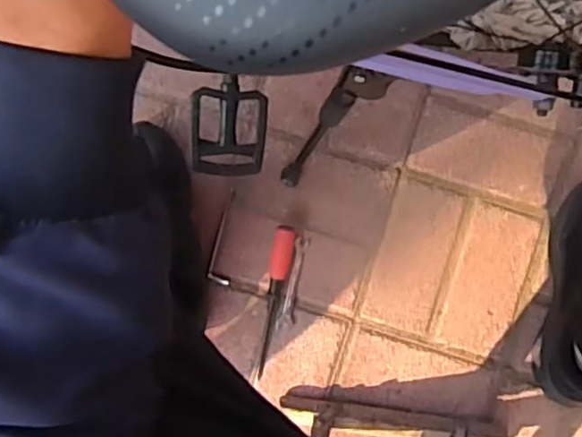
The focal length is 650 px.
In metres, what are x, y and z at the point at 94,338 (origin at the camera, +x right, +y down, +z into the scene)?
(-0.078, 0.047, 0.258)

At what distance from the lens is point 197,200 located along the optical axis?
83.0 cm

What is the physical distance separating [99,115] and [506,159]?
68.9 cm

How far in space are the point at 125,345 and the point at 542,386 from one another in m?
0.685

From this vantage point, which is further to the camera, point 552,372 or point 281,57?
point 552,372

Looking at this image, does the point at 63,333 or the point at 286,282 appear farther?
the point at 286,282

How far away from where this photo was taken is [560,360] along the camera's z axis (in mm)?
780

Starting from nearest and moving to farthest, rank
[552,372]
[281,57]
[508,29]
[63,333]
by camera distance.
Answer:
[281,57], [63,333], [508,29], [552,372]

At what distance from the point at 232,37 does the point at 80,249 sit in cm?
14.1

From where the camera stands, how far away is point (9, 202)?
0.234 meters

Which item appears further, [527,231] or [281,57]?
[527,231]

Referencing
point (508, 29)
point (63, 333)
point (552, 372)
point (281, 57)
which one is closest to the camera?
point (281, 57)

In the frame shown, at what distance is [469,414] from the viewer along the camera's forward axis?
2.738 ft

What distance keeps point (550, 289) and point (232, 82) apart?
481mm

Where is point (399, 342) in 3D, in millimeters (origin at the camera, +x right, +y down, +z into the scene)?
(139, 159, 839)

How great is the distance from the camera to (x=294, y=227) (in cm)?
83.3

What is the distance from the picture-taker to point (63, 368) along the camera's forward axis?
25.1 centimetres

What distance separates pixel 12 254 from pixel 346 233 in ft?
2.083

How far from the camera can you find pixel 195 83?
84.4 cm

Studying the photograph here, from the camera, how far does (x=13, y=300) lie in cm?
23.3

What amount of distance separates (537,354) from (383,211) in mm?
263

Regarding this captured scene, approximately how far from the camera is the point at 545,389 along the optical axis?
813 millimetres

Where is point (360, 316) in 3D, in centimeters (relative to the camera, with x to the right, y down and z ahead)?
(8.9, 12.6, 83.9)
